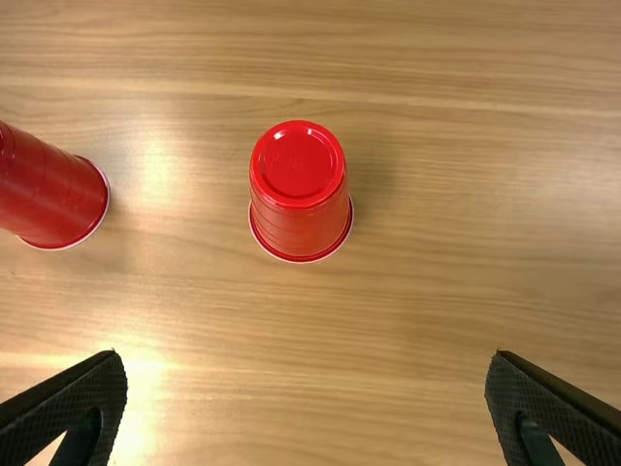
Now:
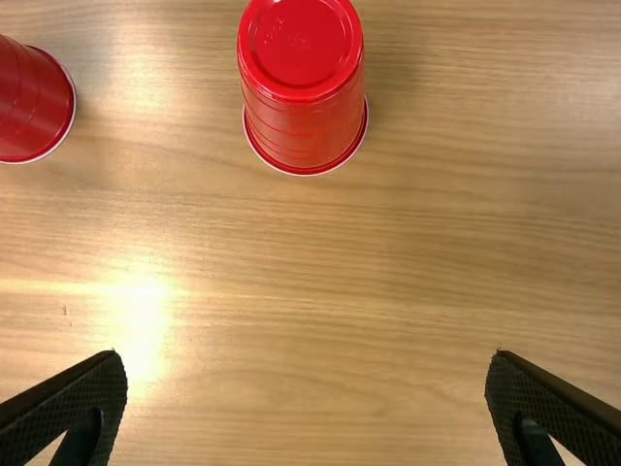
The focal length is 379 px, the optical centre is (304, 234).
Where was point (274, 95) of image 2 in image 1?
[277, 203]
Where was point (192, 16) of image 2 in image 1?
[210, 134]
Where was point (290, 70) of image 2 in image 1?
[290, 185]
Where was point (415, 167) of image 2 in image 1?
[394, 256]
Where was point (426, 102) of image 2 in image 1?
[401, 202]
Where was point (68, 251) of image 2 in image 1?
[87, 328]
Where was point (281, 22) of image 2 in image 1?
[284, 151]
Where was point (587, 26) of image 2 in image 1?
[524, 146]
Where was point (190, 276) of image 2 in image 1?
[196, 351]
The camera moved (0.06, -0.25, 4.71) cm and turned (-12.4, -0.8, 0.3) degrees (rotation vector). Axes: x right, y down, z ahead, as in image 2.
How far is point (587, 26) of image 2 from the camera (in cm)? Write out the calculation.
Match in image 1: (524, 146)
Lens distortion: small
Corrected for the turn = (524, 146) rotated by (12.4, 0.8, -0.3) degrees = (548, 51)
Parallax in x = 548 - 587 = -39 px
Pixels from centre = 548 - 304 = 244 px
Depth = (focal length * move right - pixels from centre * move ahead) / parallax = (379 * 0.06 - 244 * 4.71) / (-39) = (22.74 - 1149.24) / (-39) = -1126.5 / (-39) = 28.9 cm
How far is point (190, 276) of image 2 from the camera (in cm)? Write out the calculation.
Match in image 1: (196, 351)
Lens distortion: small
Corrected for the turn = (196, 351) rotated by (12.4, 0.8, -0.3) degrees = (206, 266)
Parallax in x = 206 - 190 = 16 px
Pixels from centre = 206 - 304 = -98 px
Depth = (focal length * move right - pixels from centre * move ahead) / parallax = (379 * 0.06 - (-98) * 4.71) / 16 = (22.74 - (-461.58)) / 16 = 484.32 / 16 = 30.3 cm
